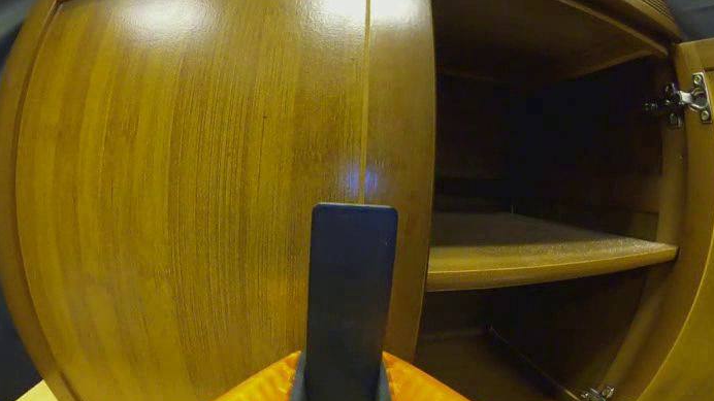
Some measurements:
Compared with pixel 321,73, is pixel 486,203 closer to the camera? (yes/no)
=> No
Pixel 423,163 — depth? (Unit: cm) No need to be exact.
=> 15 cm
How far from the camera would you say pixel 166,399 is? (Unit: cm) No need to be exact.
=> 15 cm
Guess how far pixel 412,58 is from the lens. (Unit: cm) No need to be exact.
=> 15 cm
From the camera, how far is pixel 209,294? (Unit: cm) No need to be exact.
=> 15 cm
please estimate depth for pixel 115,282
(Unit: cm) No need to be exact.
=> 14 cm
